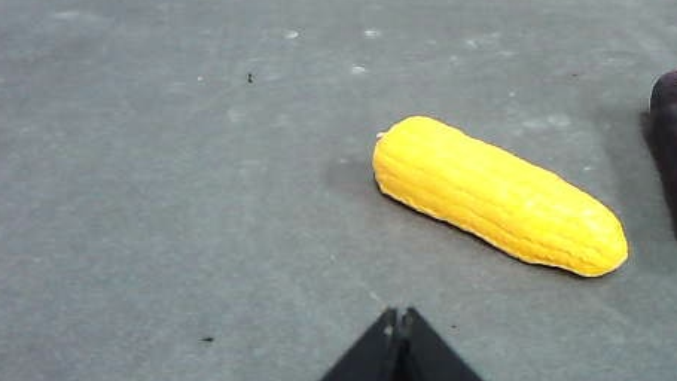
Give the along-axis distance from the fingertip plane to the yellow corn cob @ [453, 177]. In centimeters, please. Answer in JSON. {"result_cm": 18.7}
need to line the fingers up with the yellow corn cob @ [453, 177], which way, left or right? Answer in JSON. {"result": "right"}
